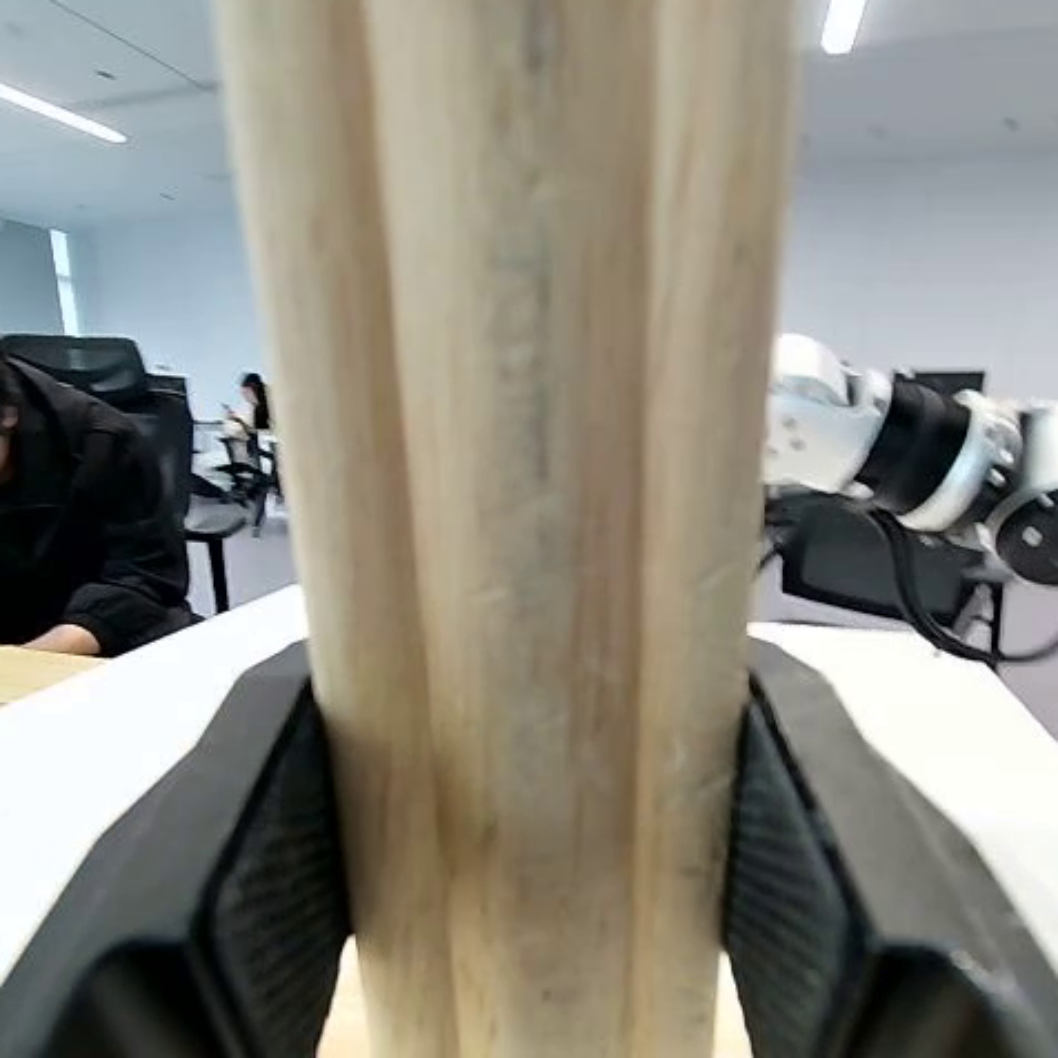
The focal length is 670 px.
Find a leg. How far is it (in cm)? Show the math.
Location: (521, 436)
Opposite edges: (294, 524), (756, 524)
Apparent span = 756 - 294 = 462 px
Physical span ≈ 4.4 cm
Depth = focal length · physical span / apparent span = 670 · 4.4 / 462 = 6.4 cm
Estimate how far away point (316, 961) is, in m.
0.07
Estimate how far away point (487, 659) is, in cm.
6.5
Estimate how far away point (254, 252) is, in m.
0.06
